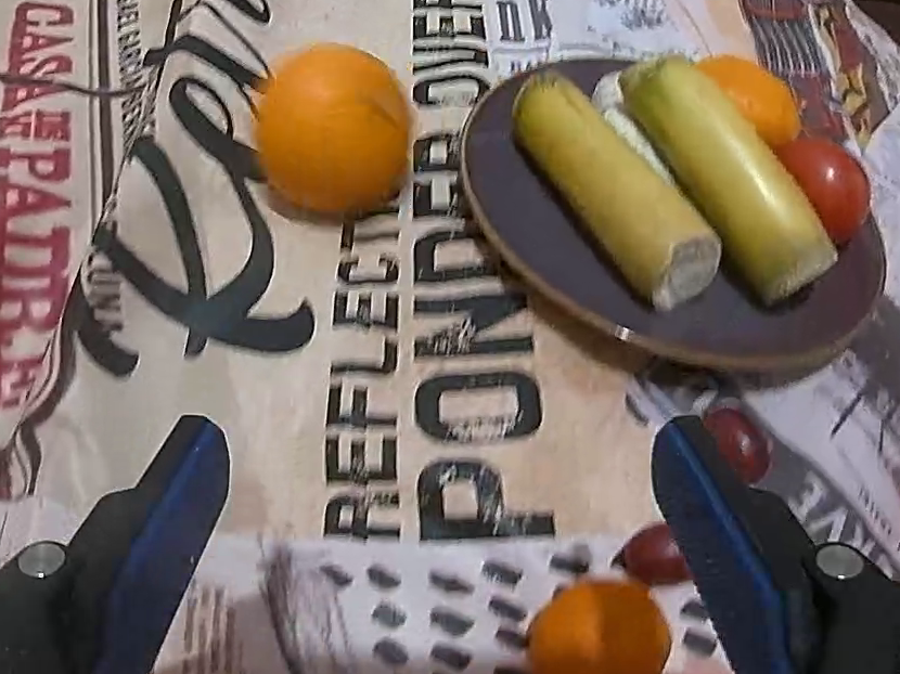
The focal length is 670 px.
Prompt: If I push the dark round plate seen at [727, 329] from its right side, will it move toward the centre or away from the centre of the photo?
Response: toward the centre

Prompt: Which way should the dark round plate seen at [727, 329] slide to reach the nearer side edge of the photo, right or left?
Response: right

